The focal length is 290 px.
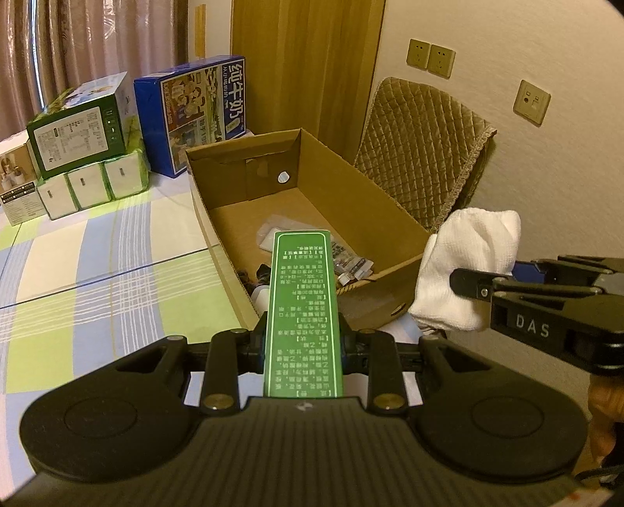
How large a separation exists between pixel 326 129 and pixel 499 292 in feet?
3.04

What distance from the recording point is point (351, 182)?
0.41 m

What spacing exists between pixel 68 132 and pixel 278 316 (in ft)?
1.82

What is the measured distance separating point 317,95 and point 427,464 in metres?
0.95

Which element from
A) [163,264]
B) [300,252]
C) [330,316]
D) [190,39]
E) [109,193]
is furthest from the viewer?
[190,39]

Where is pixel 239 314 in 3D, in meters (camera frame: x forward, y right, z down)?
(0.321, -0.075, 0.075)

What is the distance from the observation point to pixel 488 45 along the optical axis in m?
0.49

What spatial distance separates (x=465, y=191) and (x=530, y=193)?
0.19 metres

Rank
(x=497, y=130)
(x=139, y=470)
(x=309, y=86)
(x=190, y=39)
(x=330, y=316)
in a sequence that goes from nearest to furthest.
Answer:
(x=139, y=470), (x=330, y=316), (x=497, y=130), (x=309, y=86), (x=190, y=39)

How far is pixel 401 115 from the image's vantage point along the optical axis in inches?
30.39

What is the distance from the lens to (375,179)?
93.6 cm

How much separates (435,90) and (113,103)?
764 millimetres

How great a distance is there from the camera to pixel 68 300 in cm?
33.9

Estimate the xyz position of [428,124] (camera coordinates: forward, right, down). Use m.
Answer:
(0.703, 0.340, -0.343)

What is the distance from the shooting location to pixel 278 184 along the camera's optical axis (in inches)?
21.61

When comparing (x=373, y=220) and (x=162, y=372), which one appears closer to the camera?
(x=162, y=372)

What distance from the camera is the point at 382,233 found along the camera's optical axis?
0.39m

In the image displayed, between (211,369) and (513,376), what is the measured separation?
86mm

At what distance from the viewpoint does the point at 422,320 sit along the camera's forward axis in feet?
0.66

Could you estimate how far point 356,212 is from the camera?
1.407 feet

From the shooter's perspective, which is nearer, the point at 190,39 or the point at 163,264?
the point at 163,264

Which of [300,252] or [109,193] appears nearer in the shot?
[300,252]

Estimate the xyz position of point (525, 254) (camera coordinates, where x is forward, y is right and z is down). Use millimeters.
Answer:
(607, 579, 16)
